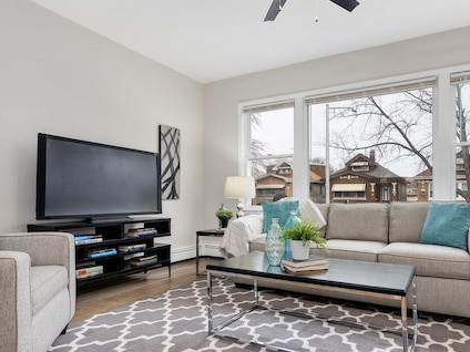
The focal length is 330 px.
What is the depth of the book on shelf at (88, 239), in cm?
292.8
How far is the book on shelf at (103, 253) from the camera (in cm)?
304.7
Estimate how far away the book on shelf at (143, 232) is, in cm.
343.8
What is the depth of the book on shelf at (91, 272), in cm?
295.4
